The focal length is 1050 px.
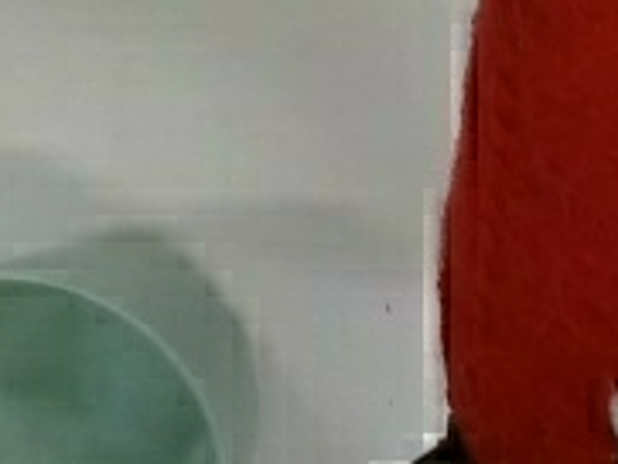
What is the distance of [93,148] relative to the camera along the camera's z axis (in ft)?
1.191

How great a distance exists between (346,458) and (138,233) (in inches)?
3.98

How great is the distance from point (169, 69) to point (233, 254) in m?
0.064

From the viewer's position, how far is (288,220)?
1.165 ft

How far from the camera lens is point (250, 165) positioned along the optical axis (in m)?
0.357

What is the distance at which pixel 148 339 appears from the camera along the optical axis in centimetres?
35.4

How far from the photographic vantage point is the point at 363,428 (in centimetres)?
34.4

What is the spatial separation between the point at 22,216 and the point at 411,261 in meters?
0.128

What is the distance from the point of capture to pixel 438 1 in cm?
35.1

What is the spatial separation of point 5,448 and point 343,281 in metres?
0.123

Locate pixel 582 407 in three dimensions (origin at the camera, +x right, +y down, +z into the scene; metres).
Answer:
(0.034, 0.022, 0.126)

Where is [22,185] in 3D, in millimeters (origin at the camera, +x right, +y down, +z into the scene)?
(-93, -15, 364)

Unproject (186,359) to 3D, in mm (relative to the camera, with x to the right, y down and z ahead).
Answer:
(-40, 42, 353)

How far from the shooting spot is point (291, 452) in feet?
1.134

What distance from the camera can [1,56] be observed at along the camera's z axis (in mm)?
368

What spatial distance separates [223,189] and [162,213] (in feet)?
0.071

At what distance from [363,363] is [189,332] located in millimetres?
58

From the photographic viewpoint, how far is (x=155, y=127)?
361mm
